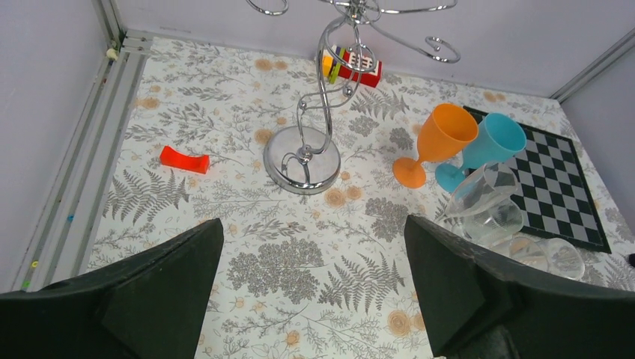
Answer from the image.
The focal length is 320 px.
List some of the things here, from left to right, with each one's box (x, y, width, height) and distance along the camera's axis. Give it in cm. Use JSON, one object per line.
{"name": "red plastic piece", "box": [160, 146, 50, 28], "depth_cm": 54.1}
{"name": "silver metal wire stand", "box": [246, 0, 215, 194], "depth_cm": 59.8}
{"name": "red and yellow box", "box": [323, 46, 59, 42], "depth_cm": 74.7}
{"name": "orange plastic cup", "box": [392, 103, 86, 85], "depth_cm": 57.5}
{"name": "teal plastic cup", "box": [435, 113, 91, 79], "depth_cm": 58.8}
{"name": "black checkered board", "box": [505, 124, 106, 129], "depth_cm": 71.1}

